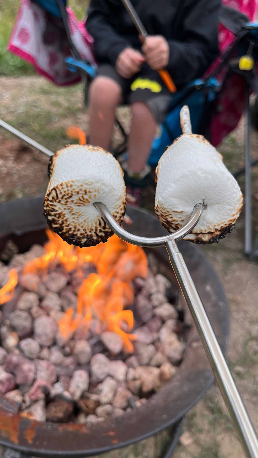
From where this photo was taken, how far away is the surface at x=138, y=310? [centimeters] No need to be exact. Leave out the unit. 82
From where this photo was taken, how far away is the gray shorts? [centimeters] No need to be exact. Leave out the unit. 101
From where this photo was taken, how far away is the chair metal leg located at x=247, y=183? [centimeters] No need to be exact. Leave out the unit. 111
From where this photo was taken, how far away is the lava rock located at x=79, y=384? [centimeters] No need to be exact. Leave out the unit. 70
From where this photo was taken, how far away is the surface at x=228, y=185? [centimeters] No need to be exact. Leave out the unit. 46
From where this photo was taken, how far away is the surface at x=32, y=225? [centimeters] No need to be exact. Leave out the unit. 82
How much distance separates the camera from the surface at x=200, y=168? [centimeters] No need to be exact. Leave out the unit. 45
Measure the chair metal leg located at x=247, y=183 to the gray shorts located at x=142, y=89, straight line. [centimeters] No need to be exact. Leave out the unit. 36
